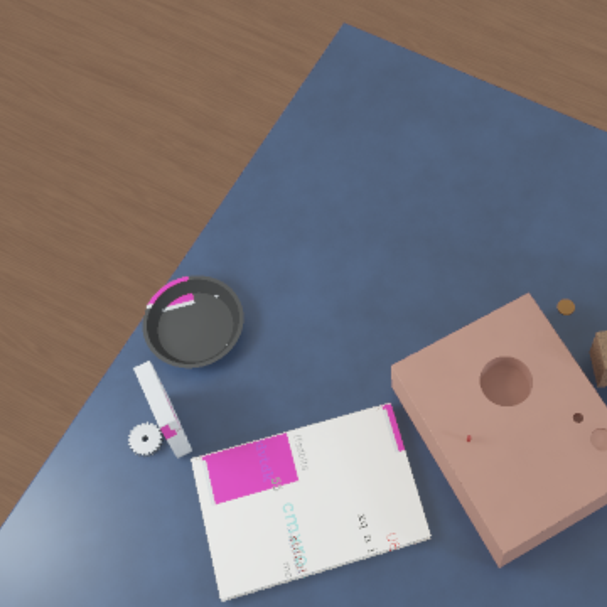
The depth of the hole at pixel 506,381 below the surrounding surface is 2.6 cm.
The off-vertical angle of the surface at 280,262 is 90 degrees.
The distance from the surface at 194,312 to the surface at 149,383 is 15.3 cm.
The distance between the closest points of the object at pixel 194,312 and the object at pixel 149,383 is 2.6 cm.
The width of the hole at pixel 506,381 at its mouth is 5.4 cm.
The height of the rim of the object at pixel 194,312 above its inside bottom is 1.6 cm.
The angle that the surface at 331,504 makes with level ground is 0 degrees.
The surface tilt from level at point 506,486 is 0 degrees.
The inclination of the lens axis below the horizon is 65 degrees.
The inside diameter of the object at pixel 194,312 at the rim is 9.9 cm.
